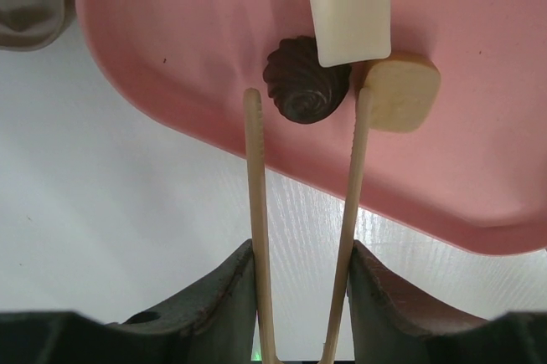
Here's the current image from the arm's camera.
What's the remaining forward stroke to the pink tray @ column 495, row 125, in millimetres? 32 mm
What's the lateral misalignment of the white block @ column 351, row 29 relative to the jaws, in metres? 0.014 m to the right
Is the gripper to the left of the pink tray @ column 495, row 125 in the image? yes
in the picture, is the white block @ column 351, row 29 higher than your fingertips yes
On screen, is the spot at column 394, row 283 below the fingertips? yes
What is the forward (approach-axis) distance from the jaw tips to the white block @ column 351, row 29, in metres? 0.020 m
